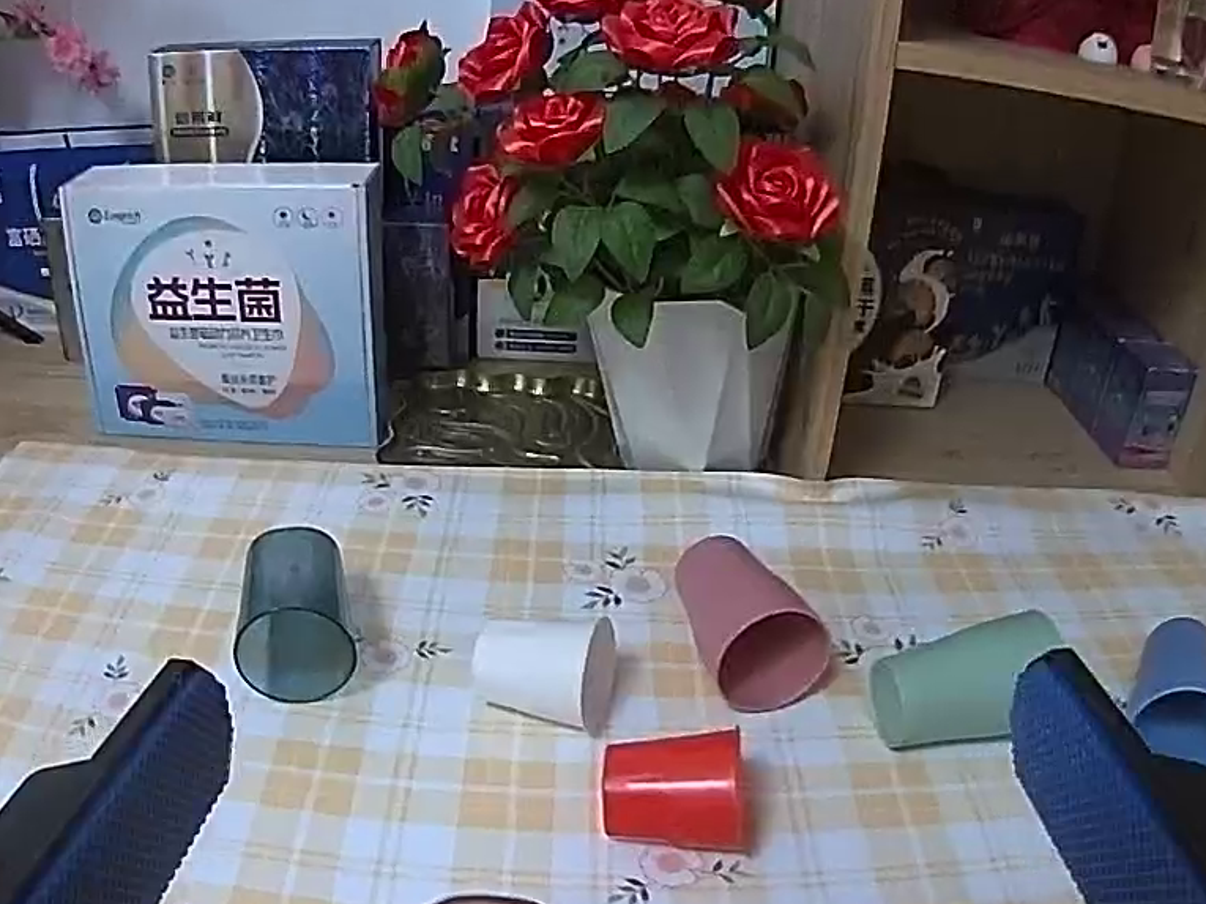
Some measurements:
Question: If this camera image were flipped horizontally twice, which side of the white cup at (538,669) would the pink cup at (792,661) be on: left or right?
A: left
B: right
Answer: B

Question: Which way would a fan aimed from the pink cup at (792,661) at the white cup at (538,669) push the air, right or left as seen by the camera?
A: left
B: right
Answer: A

